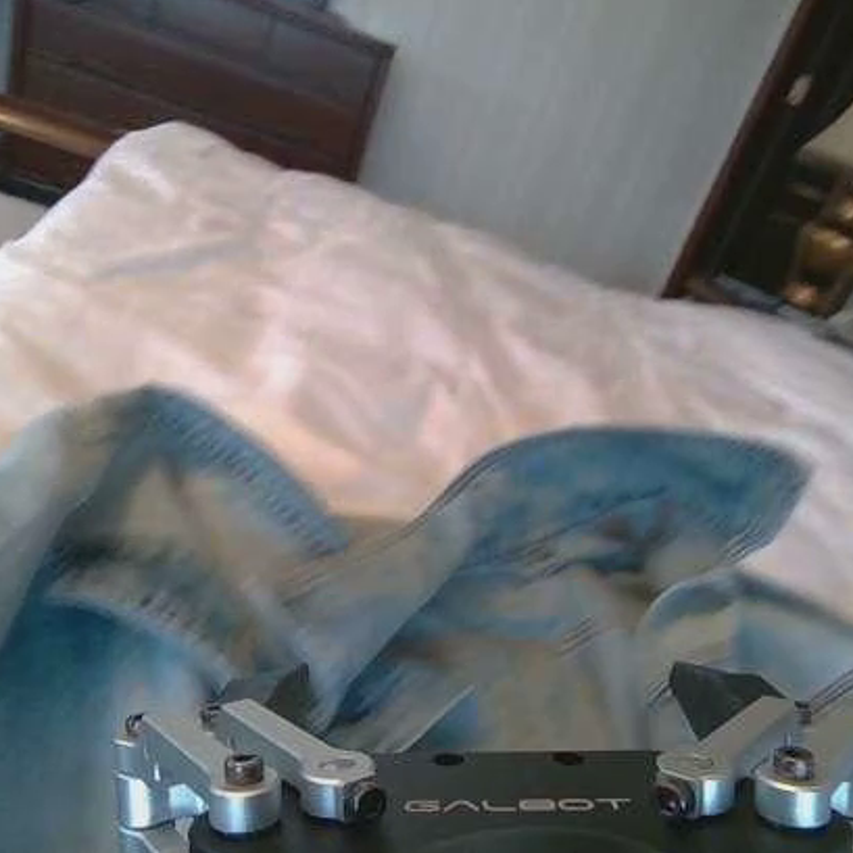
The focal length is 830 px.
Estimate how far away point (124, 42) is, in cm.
260.2
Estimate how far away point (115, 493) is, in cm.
33.2
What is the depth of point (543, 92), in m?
3.376
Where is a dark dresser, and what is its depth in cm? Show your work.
Pixel: (232, 59)
Edges: (16, 18), (378, 99)
Span in pixels = √((378 − 16)² + (99 − 18)²) = 371 px
Physical span ≈ 114.1 cm
Depth = focal length × physical span / span in pixels = 830 × 114.1 / 371 = 255.3 cm
